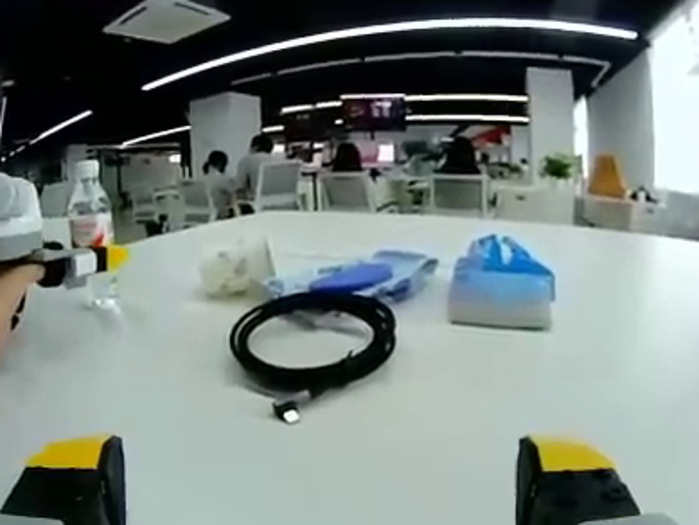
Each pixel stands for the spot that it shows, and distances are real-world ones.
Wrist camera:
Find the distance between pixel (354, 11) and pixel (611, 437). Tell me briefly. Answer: I'd say 4.34 meters.
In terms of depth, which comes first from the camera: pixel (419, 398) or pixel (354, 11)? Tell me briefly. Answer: Pixel (419, 398) is closer to the camera.
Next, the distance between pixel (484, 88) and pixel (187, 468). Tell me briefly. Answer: Straight line: 5.75 meters.
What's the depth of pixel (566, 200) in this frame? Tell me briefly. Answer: It's about 2.69 meters away.
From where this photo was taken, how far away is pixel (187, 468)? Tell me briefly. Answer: I'd estimate 0.17 meters.
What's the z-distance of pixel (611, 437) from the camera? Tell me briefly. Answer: I'd say 0.18 meters.
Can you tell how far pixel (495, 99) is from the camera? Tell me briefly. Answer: About 4.88 meters from the camera.
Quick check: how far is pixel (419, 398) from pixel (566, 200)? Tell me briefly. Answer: Around 3.05 meters, point to point.
